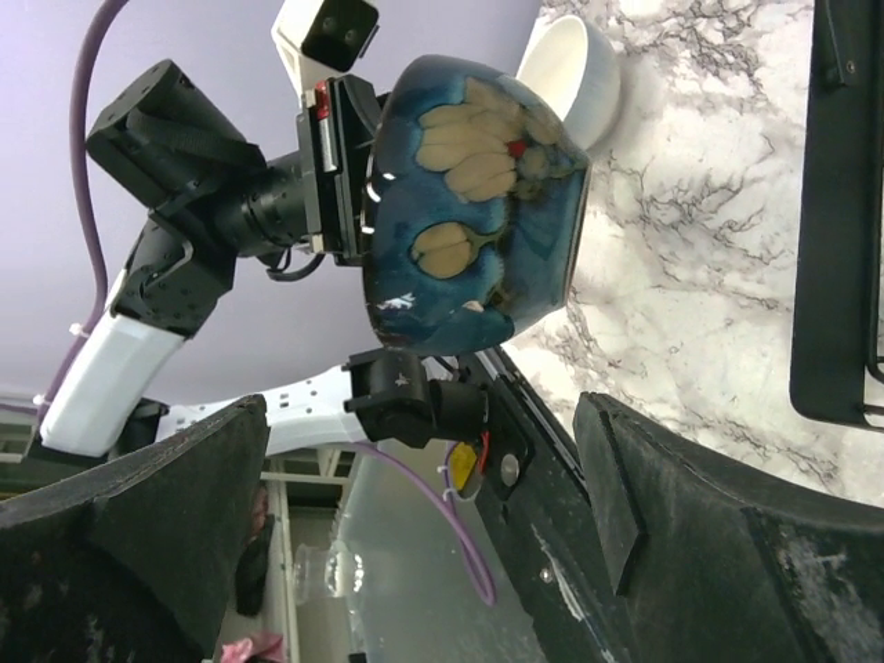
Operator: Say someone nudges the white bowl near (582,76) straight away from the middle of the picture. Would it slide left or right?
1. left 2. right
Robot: 2.
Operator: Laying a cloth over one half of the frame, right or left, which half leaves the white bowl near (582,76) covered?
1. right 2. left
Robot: 1.
